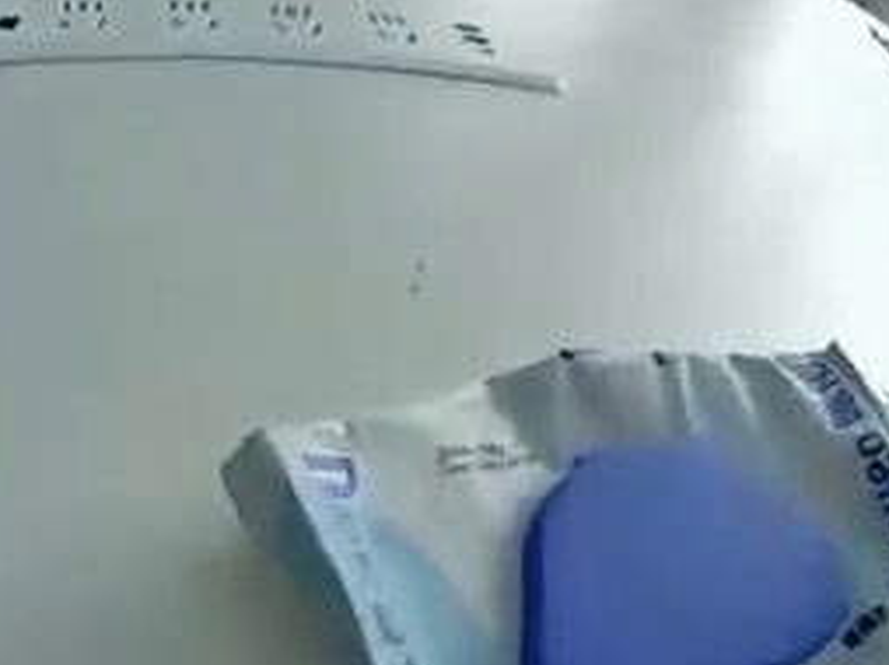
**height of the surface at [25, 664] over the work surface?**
About 0 millimeters.

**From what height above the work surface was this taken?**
About 140 millimeters.

